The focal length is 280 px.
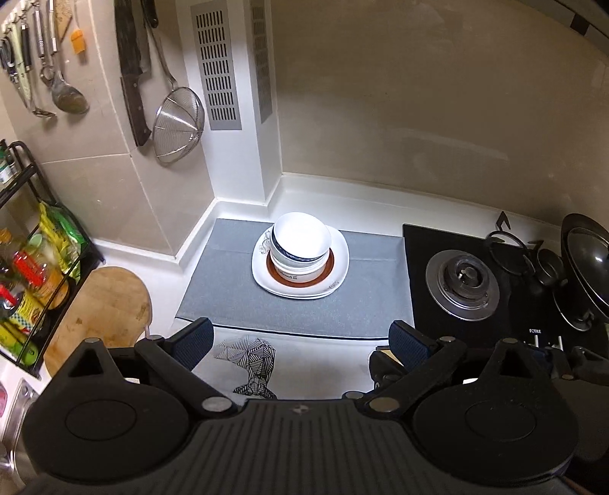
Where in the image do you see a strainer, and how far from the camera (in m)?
(179, 125), 0.458 m

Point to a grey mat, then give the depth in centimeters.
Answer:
(228,289), 61.6 centimeters

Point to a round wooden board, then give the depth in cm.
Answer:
(103, 316), 56.1 cm

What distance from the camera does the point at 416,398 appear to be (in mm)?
64

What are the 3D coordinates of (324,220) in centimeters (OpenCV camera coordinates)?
(6.6, -9.6, 75.7)

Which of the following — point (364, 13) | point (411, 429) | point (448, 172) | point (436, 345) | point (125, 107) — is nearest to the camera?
point (411, 429)

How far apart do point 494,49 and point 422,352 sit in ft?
2.285

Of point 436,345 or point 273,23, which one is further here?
point 273,23

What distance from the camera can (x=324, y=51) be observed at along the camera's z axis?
0.526 m

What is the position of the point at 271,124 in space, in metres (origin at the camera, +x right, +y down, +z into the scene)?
(-0.069, -0.328, 0.661)

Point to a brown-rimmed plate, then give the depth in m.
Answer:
[330,267], 0.621 m

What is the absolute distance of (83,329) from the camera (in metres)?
0.535

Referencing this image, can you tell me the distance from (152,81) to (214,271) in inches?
17.04

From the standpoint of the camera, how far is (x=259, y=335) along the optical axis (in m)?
0.546

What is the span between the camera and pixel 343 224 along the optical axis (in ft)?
2.446

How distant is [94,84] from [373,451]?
523 mm

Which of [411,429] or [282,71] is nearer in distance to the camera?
[411,429]

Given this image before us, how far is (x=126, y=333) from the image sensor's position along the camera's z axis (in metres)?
0.533

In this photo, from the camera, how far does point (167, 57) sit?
407mm

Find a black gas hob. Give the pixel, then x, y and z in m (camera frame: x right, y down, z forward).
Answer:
[462,284], at (0.362, 0.061, 0.566)

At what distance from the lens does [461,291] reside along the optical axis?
0.563 metres

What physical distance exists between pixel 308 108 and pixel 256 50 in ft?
0.699
